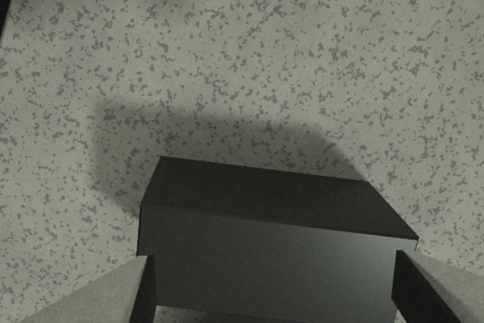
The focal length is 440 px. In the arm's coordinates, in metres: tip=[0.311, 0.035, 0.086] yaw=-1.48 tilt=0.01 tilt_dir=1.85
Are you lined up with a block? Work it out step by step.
Block: pixel (271, 243)
Spot straight below the gripper: (244, 137)
Gap right in the picture ≈ 0.008 m
Gap up in the picture ≈ -0.028 m
Picture right, in the arm's axes = (cos(yaw), sin(yaw)) = (cos(-1.48), sin(-1.48)) = (0.091, -0.996)
Picture up, in the arm's axes = (-sin(yaw), cos(yaw)) = (0.996, 0.091)
Move = gap right · picture right + gap up · picture up = 0.008 · (0.091, -0.996) + (-0.028) · (0.996, 0.091) = (-0.027, -0.011) m
Goal = tip + move = (0.311, 0.035) + (-0.027, -0.011) = (0.284, 0.024) m
Length of the move = √((-0.027)² + (-0.011)²) = 0.029 m
Lined up (within 0.02 m)? 0.029 ≥ 0.02, so no
